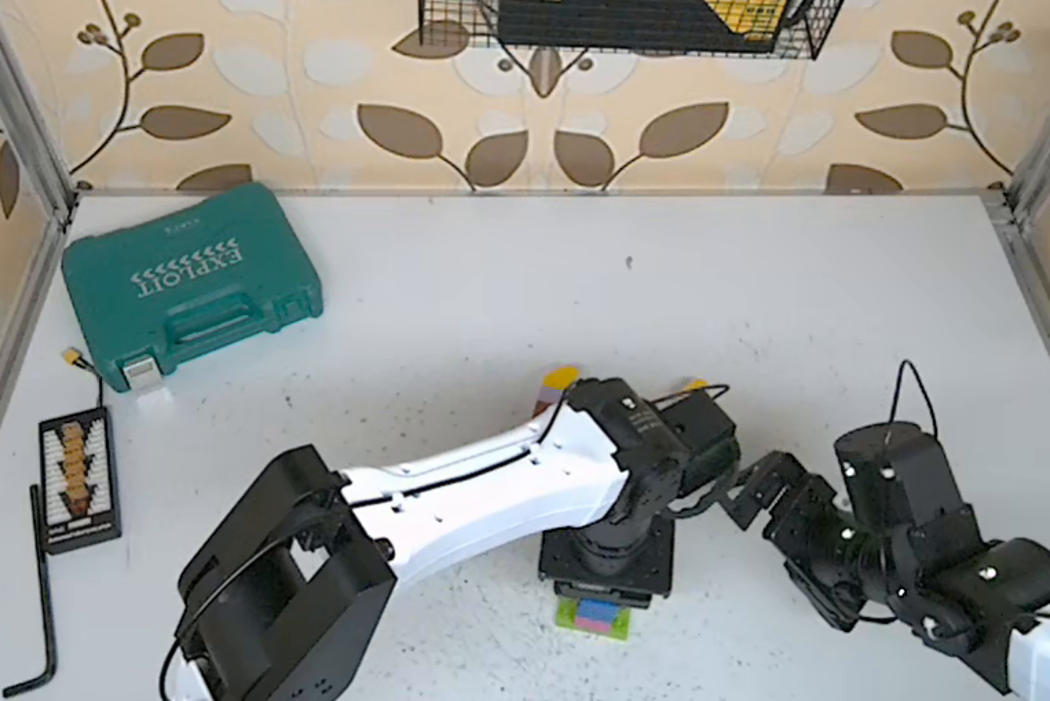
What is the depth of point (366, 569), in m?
0.49
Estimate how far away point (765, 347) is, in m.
1.09
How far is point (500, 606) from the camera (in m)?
0.91
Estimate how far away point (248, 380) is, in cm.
106.8
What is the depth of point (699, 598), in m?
0.92
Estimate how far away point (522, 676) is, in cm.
87.2
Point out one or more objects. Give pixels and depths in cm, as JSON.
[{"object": "red black cable yellow plug", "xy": [101, 402], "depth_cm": 103.3}, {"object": "green plastic tool case", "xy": [163, 296], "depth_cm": 107.3}, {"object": "black parallel charging board", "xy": [87, 481], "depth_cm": 97.2}]
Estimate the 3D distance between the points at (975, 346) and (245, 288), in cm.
78.5
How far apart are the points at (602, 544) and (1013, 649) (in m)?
0.26
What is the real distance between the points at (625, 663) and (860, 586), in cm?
25.5
